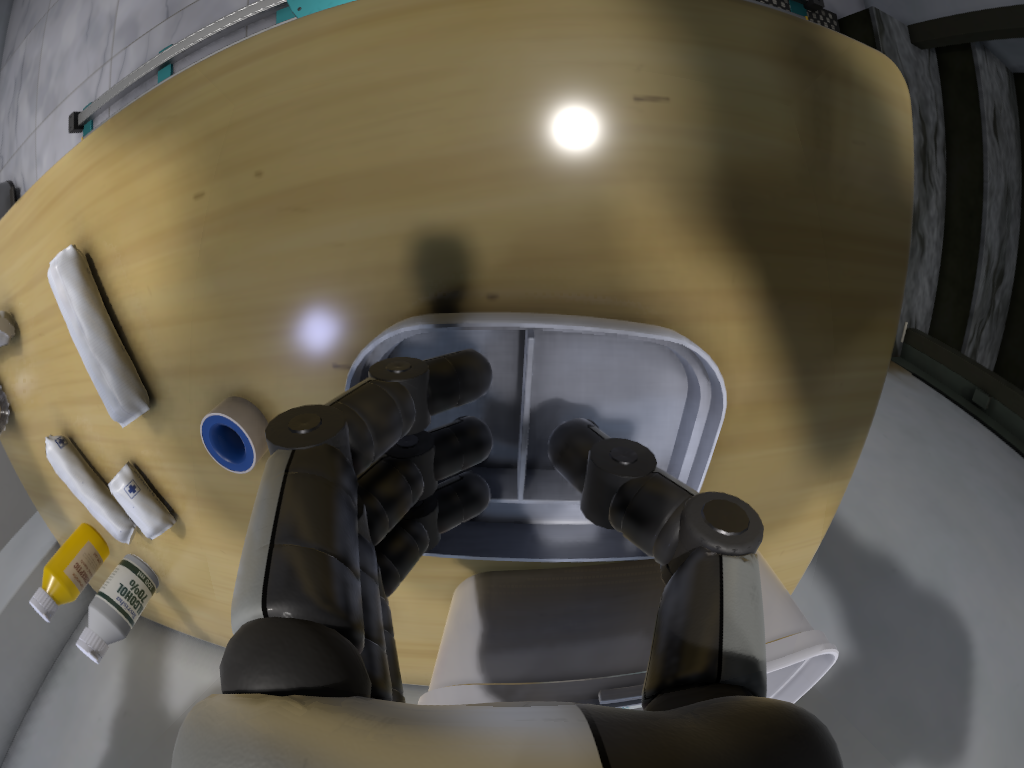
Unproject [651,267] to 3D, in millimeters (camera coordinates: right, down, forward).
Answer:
(50, -42, 139)

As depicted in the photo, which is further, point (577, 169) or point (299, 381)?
point (299, 381)

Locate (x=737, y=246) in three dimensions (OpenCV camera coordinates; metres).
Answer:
(0.086, -0.052, 0.134)

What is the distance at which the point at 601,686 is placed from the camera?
13.1 centimetres

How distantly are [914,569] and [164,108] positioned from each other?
2.451ft

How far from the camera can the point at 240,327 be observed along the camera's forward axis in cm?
14.8

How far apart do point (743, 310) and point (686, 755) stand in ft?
0.513

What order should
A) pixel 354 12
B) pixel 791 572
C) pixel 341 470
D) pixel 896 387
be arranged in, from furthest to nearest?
1. pixel 896 387
2. pixel 791 572
3. pixel 354 12
4. pixel 341 470

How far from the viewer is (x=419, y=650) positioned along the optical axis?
0.252m

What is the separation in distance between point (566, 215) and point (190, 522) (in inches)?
11.29

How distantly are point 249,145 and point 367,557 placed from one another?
0.151 meters

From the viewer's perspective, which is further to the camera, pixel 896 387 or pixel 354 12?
pixel 896 387

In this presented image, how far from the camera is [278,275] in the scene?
14.0 centimetres

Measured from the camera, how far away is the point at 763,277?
0.138 m

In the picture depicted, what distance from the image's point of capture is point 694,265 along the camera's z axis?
5.43 inches

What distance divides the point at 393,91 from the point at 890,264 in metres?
0.226

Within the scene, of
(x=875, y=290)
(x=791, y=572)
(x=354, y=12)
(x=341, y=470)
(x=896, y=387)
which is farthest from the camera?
(x=896, y=387)

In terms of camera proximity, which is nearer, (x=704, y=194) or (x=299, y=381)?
(x=704, y=194)

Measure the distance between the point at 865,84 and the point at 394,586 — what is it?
0.265 m

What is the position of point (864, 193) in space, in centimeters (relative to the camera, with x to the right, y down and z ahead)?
(15.4, -8.3, 11.9)

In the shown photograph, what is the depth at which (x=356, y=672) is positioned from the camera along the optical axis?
0.120 feet

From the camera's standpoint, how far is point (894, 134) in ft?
0.340

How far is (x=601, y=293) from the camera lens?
0.143m
